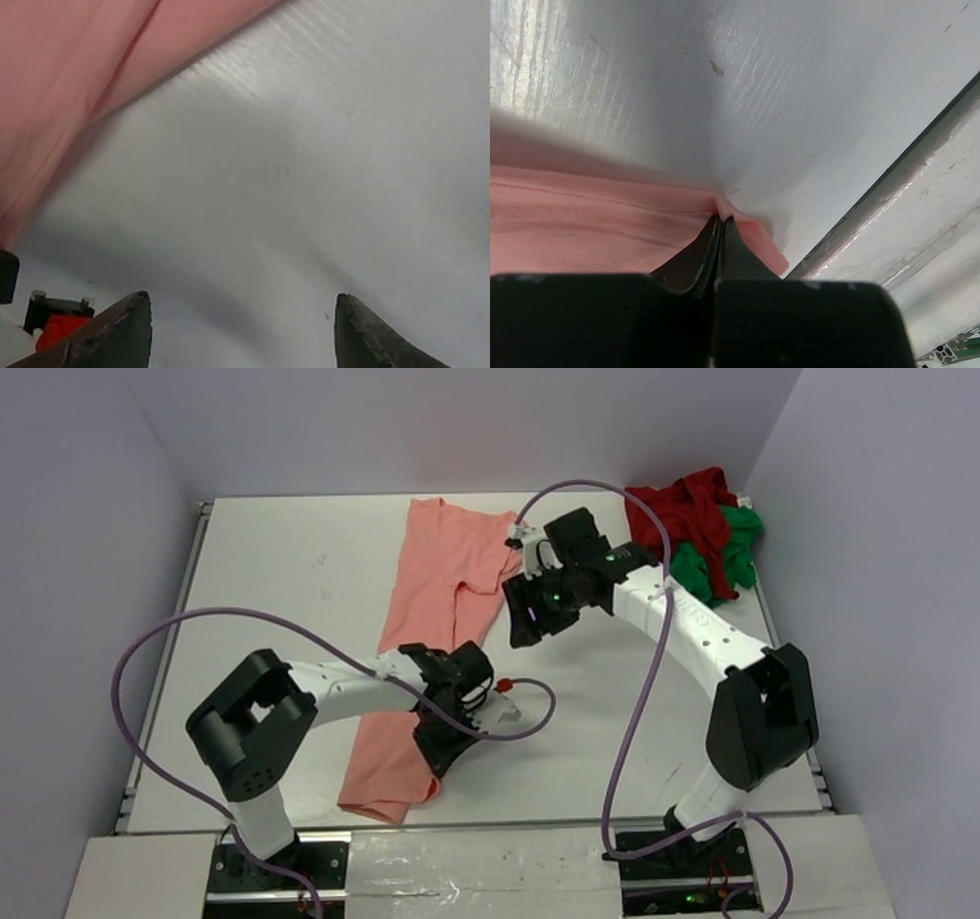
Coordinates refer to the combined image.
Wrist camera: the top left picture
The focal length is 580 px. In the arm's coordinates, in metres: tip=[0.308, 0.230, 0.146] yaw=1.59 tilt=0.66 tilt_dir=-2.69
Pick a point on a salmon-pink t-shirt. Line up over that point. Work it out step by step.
Salmon-pink t-shirt: pixel (0, 30)
Where the gripper would land: (342, 196)
Gap right in the picture: about -0.183 m
Gap up in the picture: about 0.078 m
Picture right, in the arm's axes = (cos(yaw), sin(yaw)) = (cos(1.59), sin(1.59)) = (-0.019, 1.000)
Picture up, in the arm's axes = (-sin(yaw), cos(yaw)) = (-1.000, -0.019)
Move = gap right * picture right + gap up * picture up = -0.183 * (-0.019, 1.000) + 0.078 * (-1.000, -0.019) = (-0.075, -0.184) m
Target = tip + move = (0.308, 0.230) + (-0.075, -0.184) = (0.233, 0.046) m
Length of the move = sqrt((-0.075)^2 + (-0.184)^2) = 0.199 m
Lined up to begin with (within 0.02 m)? 0.199 >= 0.02, so no
